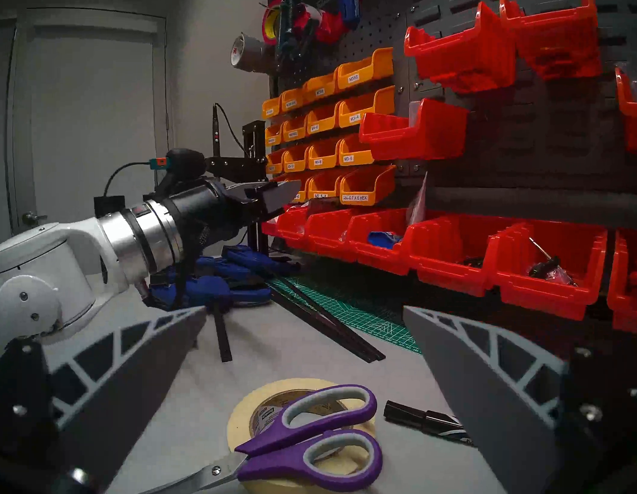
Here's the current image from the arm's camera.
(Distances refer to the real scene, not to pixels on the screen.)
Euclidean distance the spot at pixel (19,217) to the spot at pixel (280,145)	1904 millimeters.
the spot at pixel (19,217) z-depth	1477 millimeters.
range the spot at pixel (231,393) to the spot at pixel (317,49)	769 millimeters.
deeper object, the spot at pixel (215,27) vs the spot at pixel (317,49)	The spot at pixel (215,27).
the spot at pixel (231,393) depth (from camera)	290 millimeters.
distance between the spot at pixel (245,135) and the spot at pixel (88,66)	1850 millimeters.
